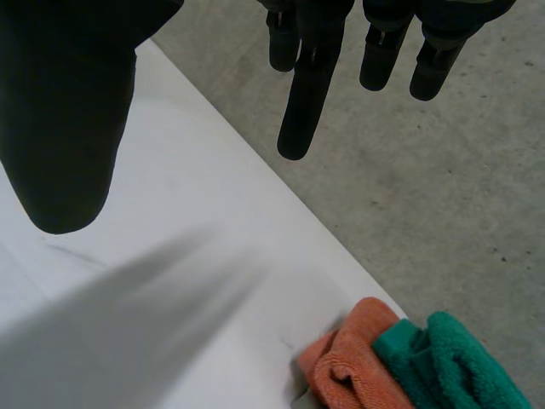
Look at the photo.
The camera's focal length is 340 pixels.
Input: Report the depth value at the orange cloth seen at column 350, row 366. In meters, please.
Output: 0.250 meters.
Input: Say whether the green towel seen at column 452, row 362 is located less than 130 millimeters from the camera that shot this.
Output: Nope.
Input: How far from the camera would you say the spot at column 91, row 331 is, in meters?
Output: 0.213 meters.
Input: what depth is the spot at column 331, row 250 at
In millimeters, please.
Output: 631 millimeters.
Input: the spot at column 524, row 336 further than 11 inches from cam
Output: Yep.
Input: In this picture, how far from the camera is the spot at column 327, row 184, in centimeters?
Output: 68.9 centimeters.
